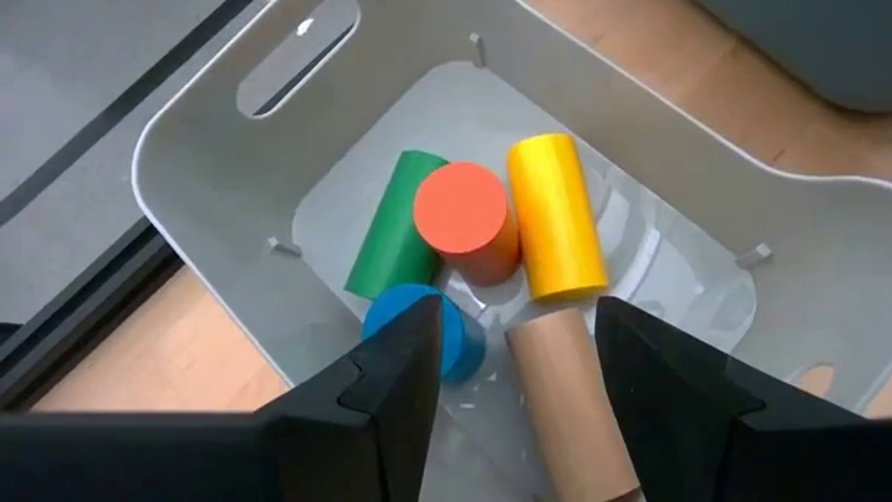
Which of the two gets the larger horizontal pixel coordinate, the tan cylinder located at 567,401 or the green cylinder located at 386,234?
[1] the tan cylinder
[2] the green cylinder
1
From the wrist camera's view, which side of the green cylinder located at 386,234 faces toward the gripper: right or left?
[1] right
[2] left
1
